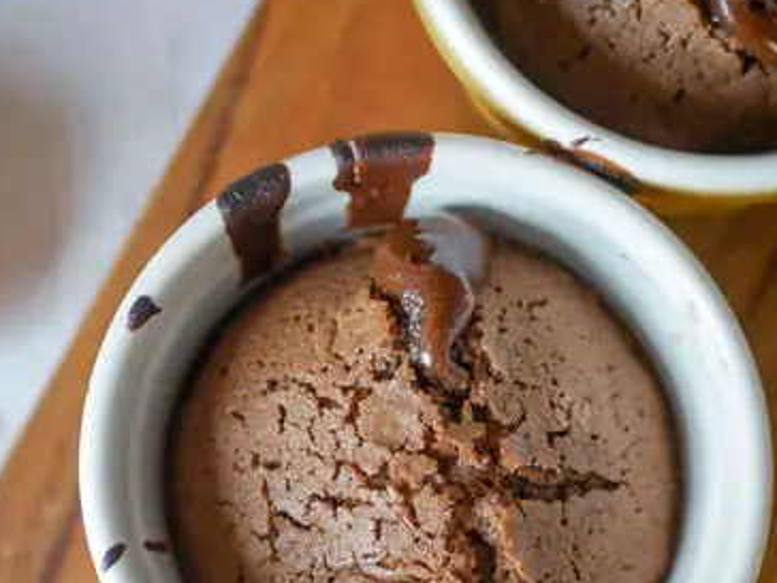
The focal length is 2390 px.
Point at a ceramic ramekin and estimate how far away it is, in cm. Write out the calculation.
Position in the image: (543, 225)
Edge pixels: (94, 372), (760, 545)
Span in pixels = √((760 − 94)² + (545 − 372)²) = 688 px
Real span ≈ 8.8 cm
Depth = focal length × real span / span in pixels = 2390 × 8.8 / 688 = 30.6 cm
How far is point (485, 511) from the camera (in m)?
0.305
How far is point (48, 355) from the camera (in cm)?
35.0
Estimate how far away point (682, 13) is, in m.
0.315
